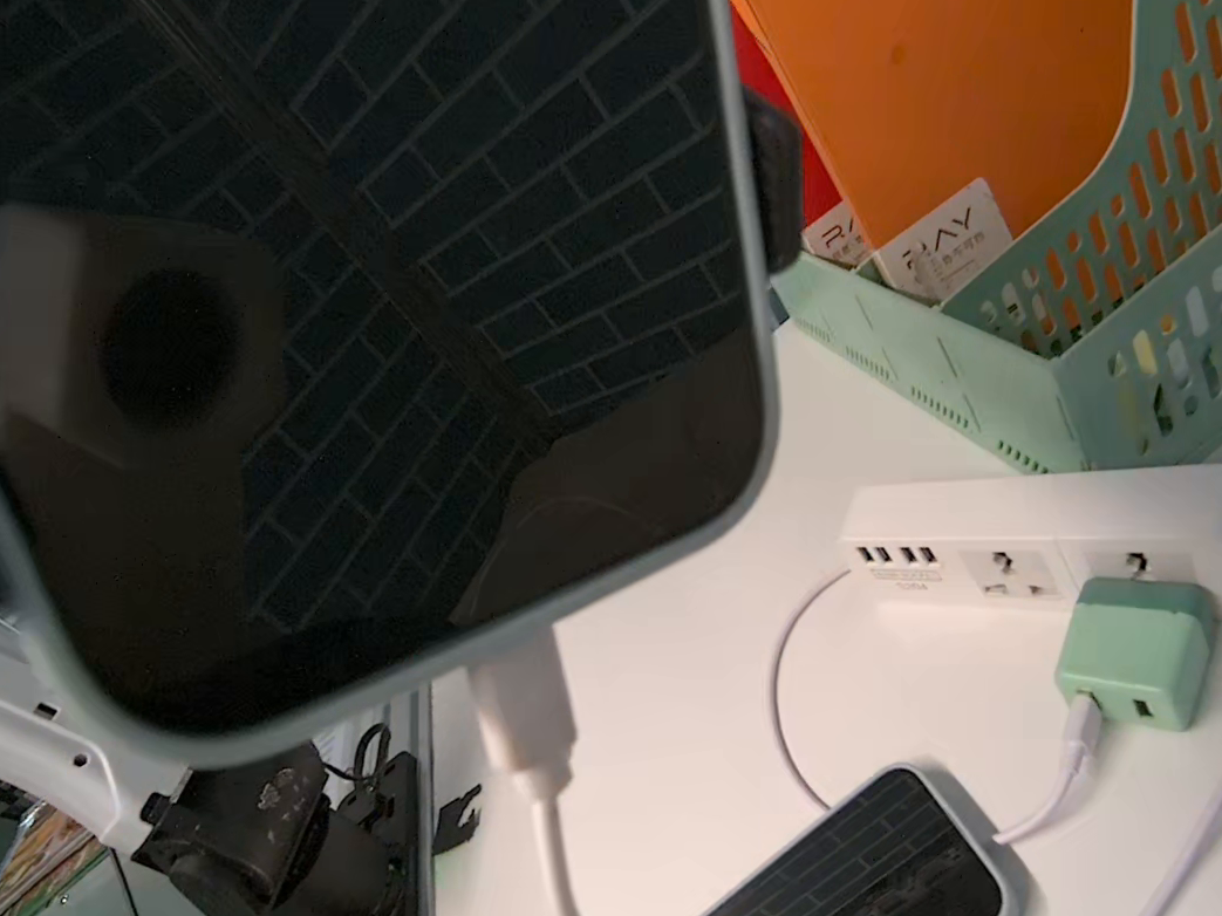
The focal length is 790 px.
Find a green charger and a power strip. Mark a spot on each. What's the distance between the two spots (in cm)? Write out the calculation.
Green charger: pixel (1138, 643), depth ≈ 27.7 cm
Power strip: pixel (1004, 541), depth ≈ 31.6 cm
Offset across the image ≈ 4.3 cm
Depth offset = 31.6 - 27.7 = 3.9 cm
Distance = √(offset across the image² + depth offset²) = √(4.3² + 3.9²) = 5.8 cm
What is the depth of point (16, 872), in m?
0.854
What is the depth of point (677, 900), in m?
0.354
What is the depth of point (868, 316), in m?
0.446
